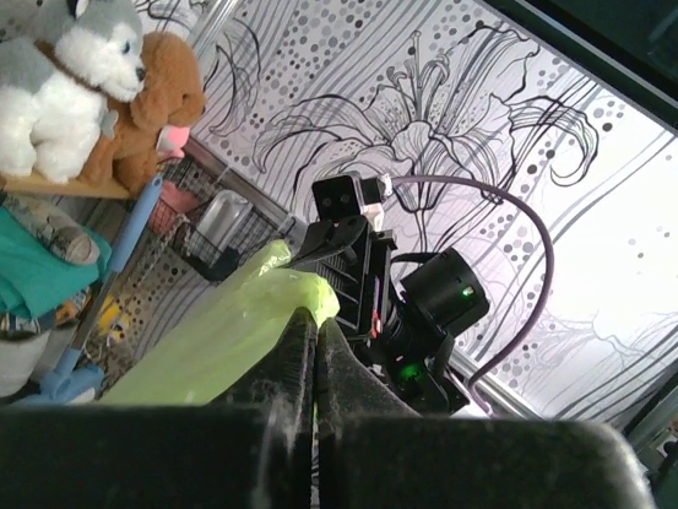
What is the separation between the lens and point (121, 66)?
534 mm

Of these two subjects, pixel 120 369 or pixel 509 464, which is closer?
pixel 509 464

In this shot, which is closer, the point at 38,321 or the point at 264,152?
the point at 38,321

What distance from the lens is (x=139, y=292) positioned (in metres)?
1.008

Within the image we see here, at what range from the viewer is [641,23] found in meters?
3.180

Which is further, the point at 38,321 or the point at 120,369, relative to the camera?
the point at 120,369

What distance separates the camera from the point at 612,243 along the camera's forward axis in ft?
2.618

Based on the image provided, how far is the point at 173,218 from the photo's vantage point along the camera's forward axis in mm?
778

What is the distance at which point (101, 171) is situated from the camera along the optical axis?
0.619 meters

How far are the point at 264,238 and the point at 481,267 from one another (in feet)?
1.314

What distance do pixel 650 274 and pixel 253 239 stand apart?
2.254 feet

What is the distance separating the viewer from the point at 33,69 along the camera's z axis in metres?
0.491

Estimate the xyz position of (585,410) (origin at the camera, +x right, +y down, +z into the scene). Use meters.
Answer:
(0.421, 0.267, 0.816)

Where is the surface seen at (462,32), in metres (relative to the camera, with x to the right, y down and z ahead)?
(0.213, -0.382, 0.840)

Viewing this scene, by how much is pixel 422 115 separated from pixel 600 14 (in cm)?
308.3

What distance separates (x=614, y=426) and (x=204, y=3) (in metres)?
1.052

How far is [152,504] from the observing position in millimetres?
29

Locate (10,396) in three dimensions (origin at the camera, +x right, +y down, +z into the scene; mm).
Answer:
(-502, 217, 695)

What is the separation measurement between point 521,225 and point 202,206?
54.7 cm

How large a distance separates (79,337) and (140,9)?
1.768 ft

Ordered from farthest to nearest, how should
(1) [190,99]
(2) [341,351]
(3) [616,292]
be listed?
(3) [616,292], (1) [190,99], (2) [341,351]

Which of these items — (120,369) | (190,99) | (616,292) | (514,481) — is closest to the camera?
(514,481)

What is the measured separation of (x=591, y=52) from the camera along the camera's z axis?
10.946 feet
